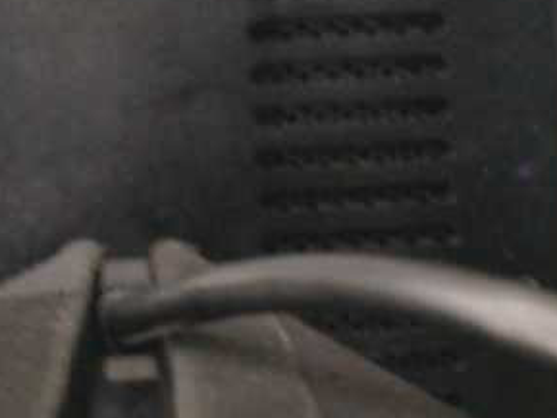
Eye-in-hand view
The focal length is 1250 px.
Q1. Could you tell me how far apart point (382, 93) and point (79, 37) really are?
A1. About 4.7 cm.

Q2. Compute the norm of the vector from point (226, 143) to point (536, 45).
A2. They're about 5.0 cm apart.

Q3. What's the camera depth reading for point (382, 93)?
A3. That's 19.5 cm.

